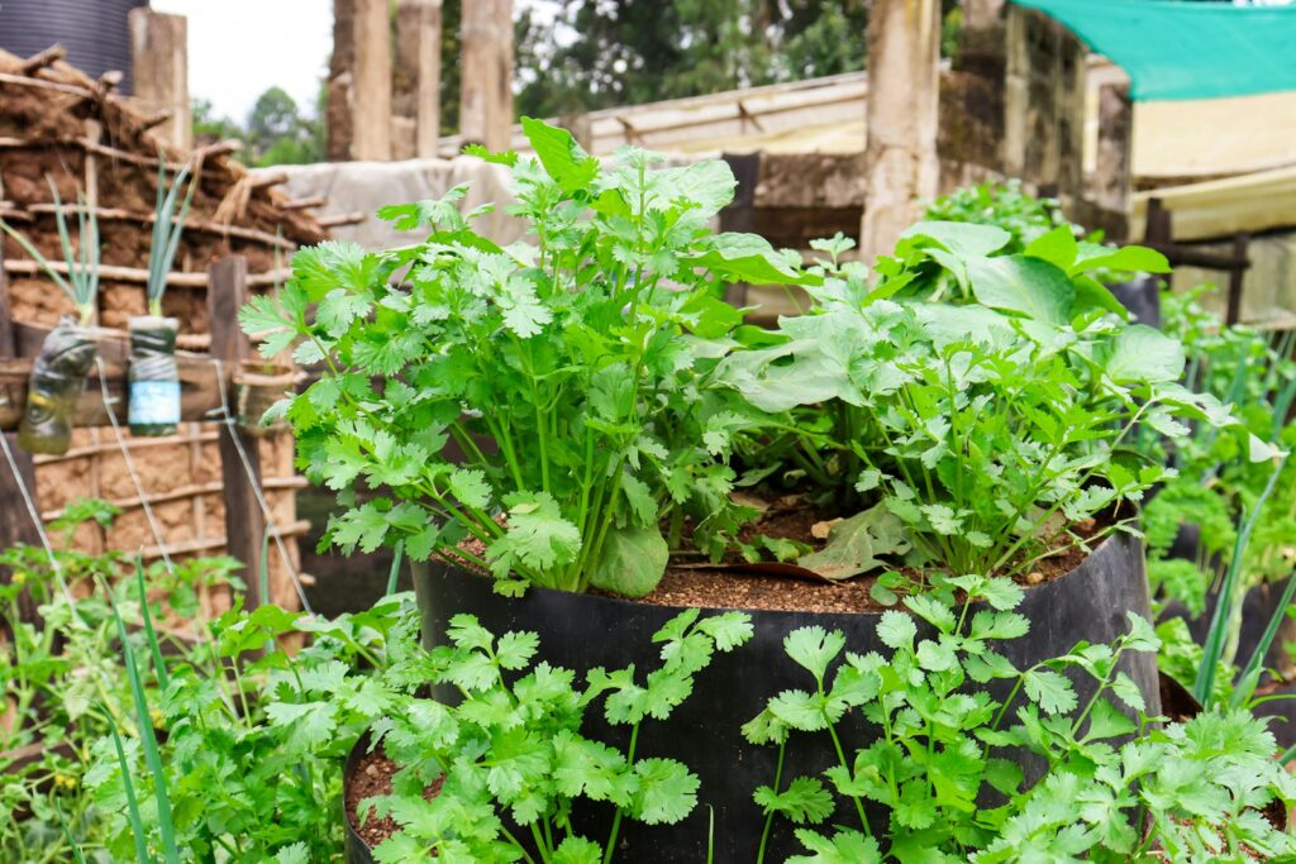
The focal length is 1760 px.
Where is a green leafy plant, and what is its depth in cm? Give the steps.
Position in the image: (532, 372)
Edge pixels: (299, 445), (811, 278)
Apparent size = √((811 - 299)² + (445 - 278)²) = 539 px
Actual size ≈ 48.5 cm
Depth = focal length · actual size / apparent size = 1760 · 48.5 / 539 = 158.4 cm
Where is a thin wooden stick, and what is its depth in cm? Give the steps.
Position in the image: (187, 224)
Edge pixels: (31, 206), (294, 246)
Apparent size = √((294 - 31)² + (246 - 206)²) = 266 px
Actual size ≈ 67.9 cm
Depth = focal length · actual size / apparent size = 1760 · 67.9 / 266 = 449.3 cm
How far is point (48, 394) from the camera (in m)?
2.786
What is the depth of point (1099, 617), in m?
1.616
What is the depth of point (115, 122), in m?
4.231
